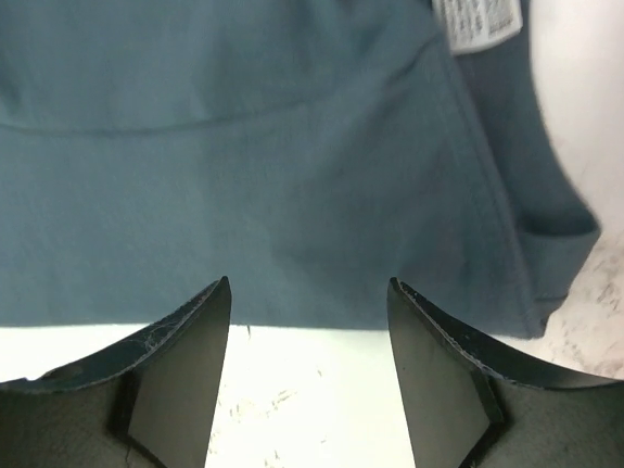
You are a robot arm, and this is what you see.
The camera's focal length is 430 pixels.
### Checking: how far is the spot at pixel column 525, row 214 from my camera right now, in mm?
Its depth is about 163 millimetres.

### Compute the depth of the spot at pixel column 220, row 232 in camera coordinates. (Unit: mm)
The depth is 194 millimetres.

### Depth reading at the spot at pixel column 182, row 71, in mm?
It's about 182 millimetres away.

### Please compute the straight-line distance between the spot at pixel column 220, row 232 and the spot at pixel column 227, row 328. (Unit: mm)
Around 62 millimetres, point to point.

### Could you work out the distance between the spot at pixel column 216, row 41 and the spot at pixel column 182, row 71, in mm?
I get 20 millimetres.

